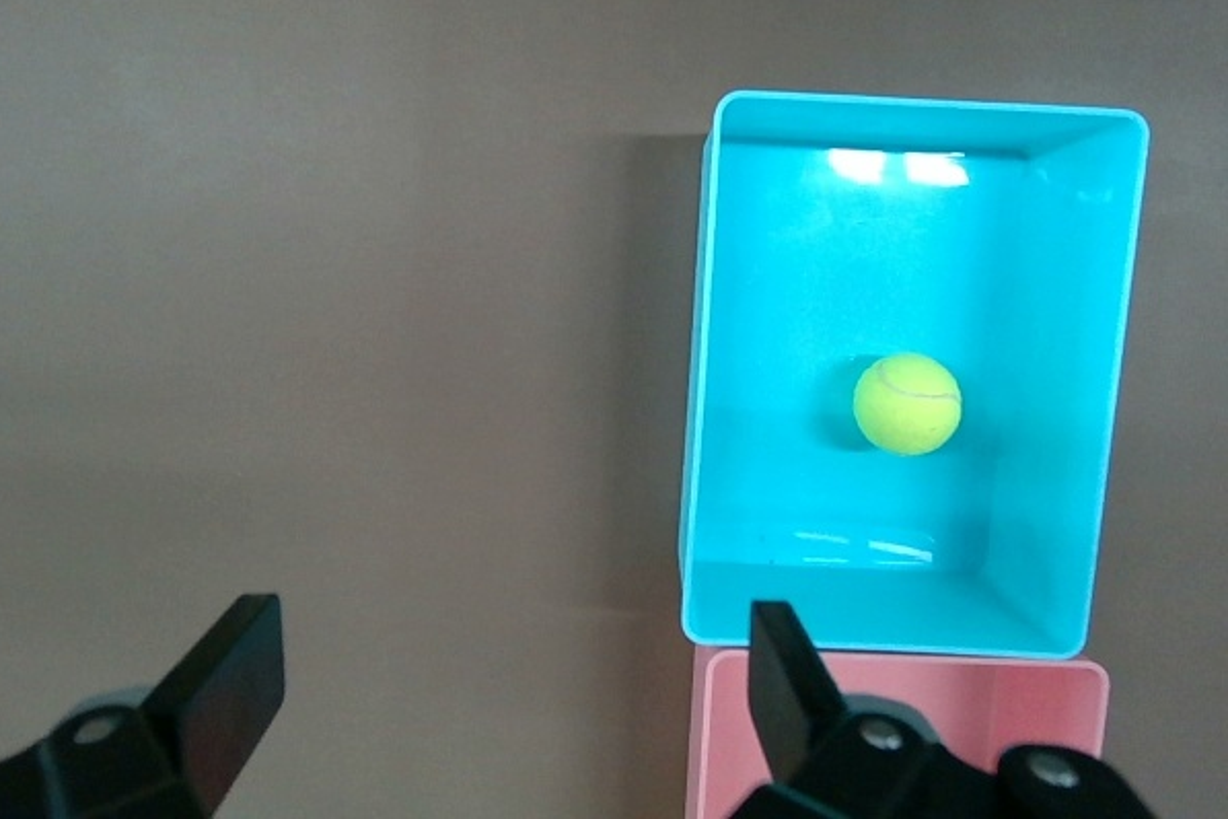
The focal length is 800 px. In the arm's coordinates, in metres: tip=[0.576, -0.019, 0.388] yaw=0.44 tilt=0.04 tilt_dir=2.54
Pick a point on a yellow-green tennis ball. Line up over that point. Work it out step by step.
Yellow-green tennis ball: at (910, 404)
Spot straight below the gripper: (565, 369)
Offset right in the image ≈ 0.215 m
Offset up in the image ≈ -0.017 m
Image right, in the arm's axes = (cos(yaw), sin(yaw)) = (cos(0.44), sin(0.44)) = (0.905, 0.426)
Image up, in the arm's axes = (-sin(yaw), cos(yaw)) = (-0.426, 0.905)
Move = offset right * image right + offset up * image up = 0.215 * (0.905, 0.426) + (-0.017) * (-0.426, 0.905) = (0.202, 0.076) m
Goal = tip + move = (0.576, -0.019) + (0.202, 0.076) = (0.778, 0.057) m
Length of the move = sqrt(0.202^2 + 0.076^2) = 0.216 m
Lined up before moving (within 0.02 m)? 0.216 >= 0.02, so no
